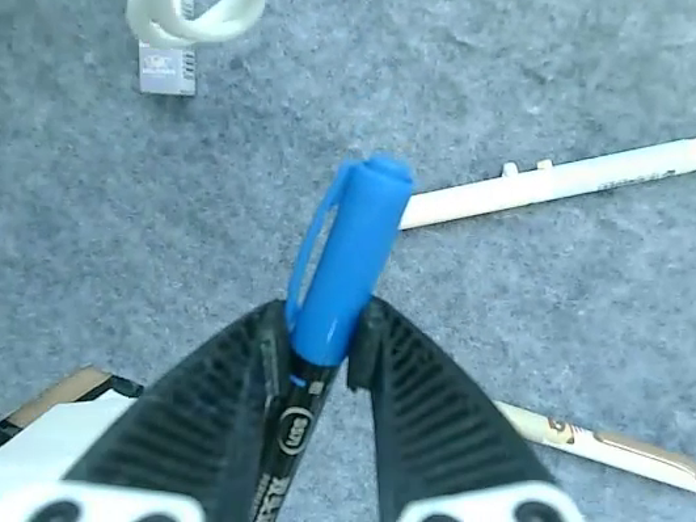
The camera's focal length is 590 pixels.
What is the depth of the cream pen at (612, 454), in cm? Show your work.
True span ≈ 1.2 cm
Edges: (609, 466), (619, 435)
Span in the image = √((619 − 609)² + (466 − 435)²) = 33 px
Distance = focal length × true span ÷ span in the image = 590 × 1.2 ÷ 33 = 21.5 cm
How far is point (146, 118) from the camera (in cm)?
23.6
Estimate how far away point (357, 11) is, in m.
0.216
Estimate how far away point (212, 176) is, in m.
0.236
